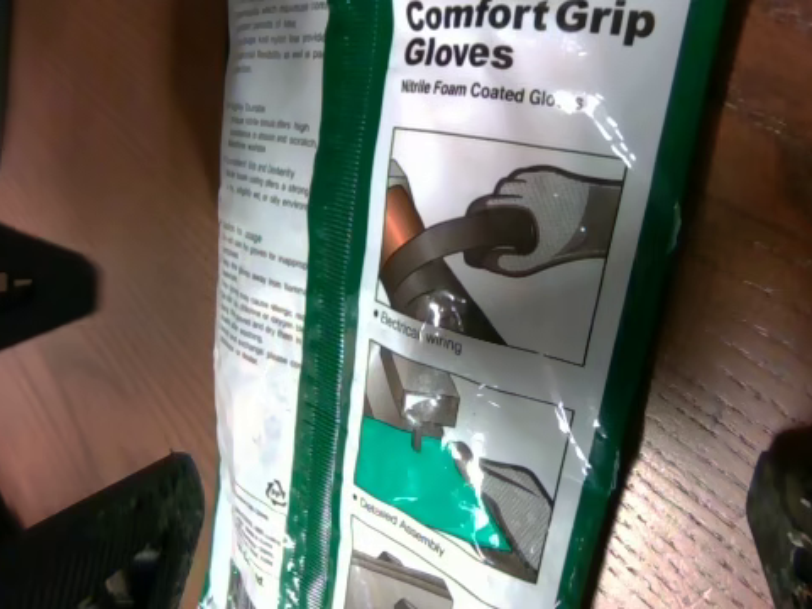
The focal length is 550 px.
How far laterally do the gripper fingers have to travel to be aligned with the package at pixel (510, 254)? right by 0.8 centimetres
how far in front of the tool tip is the package at pixel (510, 254), along the approach about 3.0 centimetres
